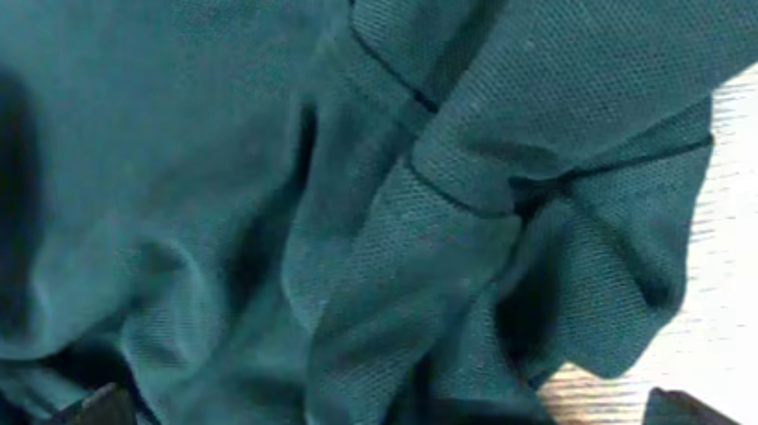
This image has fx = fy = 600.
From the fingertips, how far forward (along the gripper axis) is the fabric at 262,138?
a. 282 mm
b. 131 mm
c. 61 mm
c

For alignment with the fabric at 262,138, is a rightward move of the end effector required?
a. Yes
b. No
b

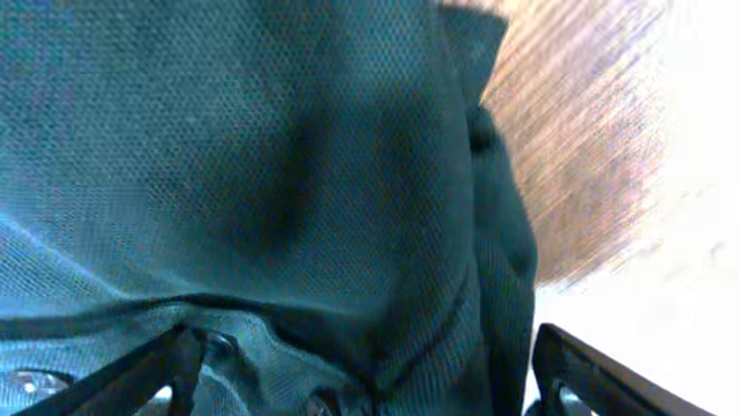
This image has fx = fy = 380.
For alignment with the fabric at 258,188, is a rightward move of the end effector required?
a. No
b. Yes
a

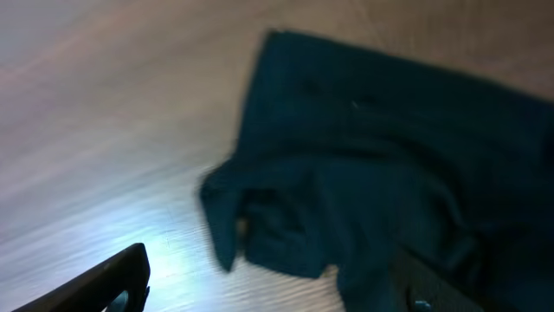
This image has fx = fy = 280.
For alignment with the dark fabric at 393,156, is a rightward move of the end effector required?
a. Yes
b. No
a

